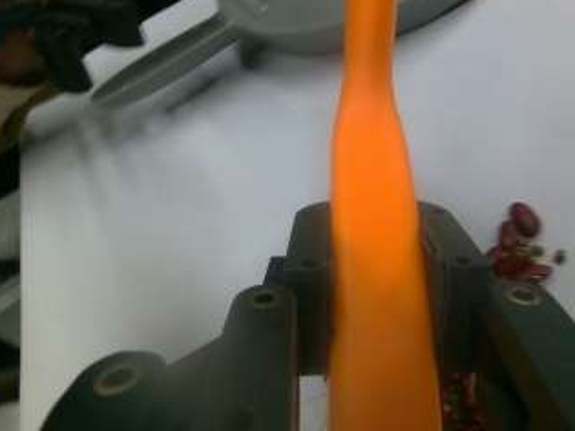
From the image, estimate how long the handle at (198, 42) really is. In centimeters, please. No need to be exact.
~10 cm

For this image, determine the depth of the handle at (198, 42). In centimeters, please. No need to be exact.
~26 cm

